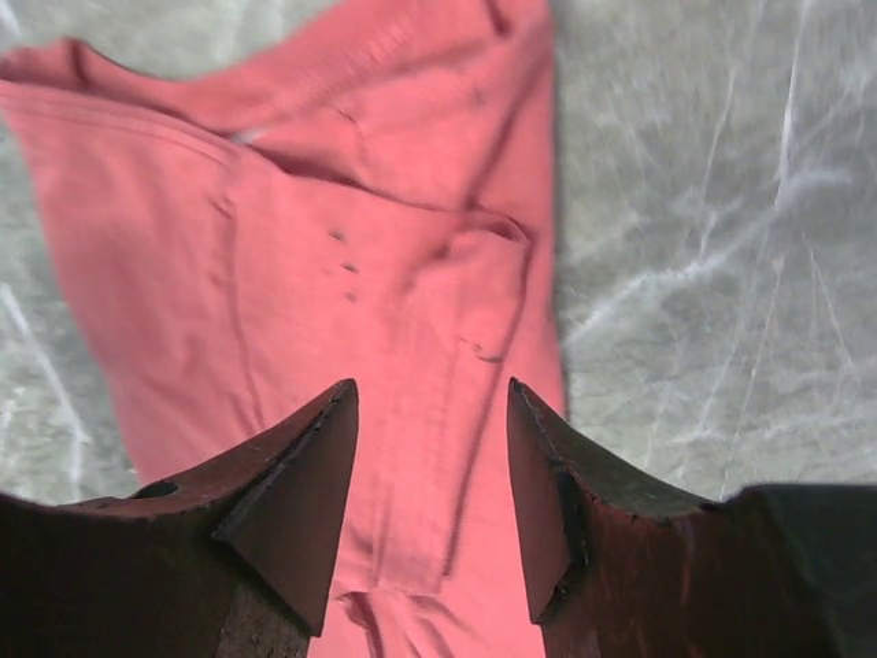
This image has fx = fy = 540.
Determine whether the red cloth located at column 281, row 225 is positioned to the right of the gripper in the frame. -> No.
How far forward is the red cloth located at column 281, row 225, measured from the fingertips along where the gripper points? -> 9.8 cm.
